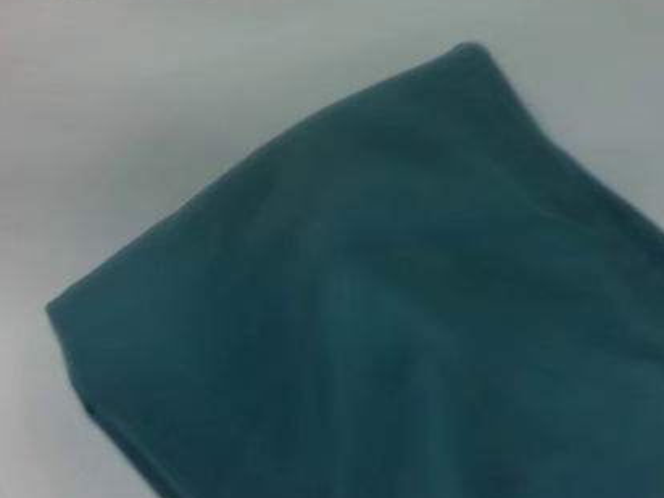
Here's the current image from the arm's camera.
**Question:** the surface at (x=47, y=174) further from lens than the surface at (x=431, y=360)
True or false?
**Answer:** true

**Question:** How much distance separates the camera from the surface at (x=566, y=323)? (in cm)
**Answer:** 35.9 centimeters

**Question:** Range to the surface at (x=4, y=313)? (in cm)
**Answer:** 36.8 centimeters

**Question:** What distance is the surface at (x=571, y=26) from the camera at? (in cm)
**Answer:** 44.7 centimeters

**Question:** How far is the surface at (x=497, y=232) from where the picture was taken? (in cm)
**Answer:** 38.1 centimeters

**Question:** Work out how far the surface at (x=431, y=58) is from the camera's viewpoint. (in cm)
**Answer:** 43.6 centimeters

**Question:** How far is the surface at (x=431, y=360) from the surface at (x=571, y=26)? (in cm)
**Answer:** 18.9 centimeters

